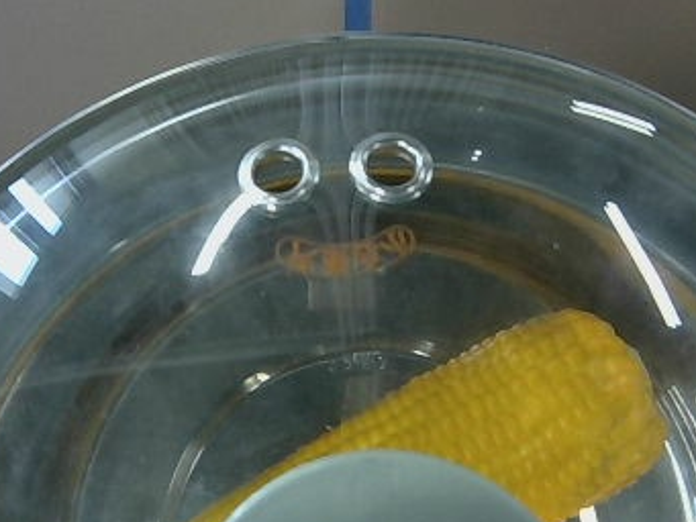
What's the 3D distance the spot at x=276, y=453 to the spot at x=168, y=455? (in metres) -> About 0.034 m
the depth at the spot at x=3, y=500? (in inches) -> About 9.4 in
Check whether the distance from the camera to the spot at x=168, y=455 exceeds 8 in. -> Yep
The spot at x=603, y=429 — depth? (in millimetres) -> About 243 mm
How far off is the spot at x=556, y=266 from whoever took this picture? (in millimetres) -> About 254 mm
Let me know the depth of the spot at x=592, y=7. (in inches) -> About 13.8 in
